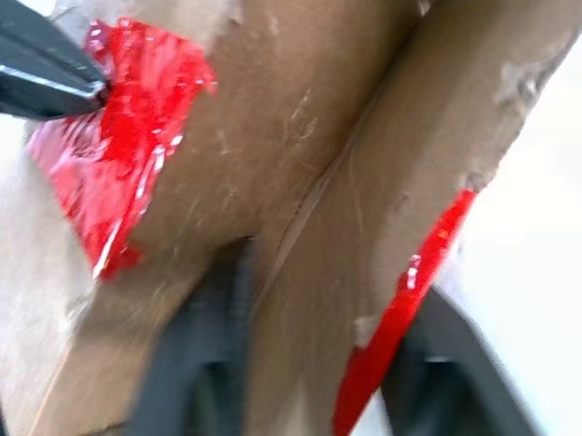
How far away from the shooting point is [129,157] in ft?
0.233

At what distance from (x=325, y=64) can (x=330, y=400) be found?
0.230ft

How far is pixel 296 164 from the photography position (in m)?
0.092

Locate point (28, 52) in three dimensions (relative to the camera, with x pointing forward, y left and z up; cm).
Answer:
(7.2, 5.2, 3.3)

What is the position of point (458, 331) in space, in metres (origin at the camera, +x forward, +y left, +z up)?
(0.061, -0.030, -0.020)

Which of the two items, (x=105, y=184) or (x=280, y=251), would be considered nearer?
(x=105, y=184)

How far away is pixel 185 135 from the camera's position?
0.072 m

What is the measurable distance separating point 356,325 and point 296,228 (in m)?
0.044

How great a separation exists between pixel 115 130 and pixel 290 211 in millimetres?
48

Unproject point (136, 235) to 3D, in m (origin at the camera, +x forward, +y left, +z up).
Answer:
(0.077, 0.032, -0.004)

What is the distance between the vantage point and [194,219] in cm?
8.2

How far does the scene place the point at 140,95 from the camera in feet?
0.231

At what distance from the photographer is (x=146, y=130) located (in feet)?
0.230

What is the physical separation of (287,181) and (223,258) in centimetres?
3.2

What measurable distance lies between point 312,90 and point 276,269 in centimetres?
5.0

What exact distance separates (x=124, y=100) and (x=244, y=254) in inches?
1.55

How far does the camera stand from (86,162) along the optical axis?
0.249 ft

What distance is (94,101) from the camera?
71mm

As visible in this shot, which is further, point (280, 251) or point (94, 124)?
point (280, 251)

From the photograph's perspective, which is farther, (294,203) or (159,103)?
(294,203)

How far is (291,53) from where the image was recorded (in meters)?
0.073
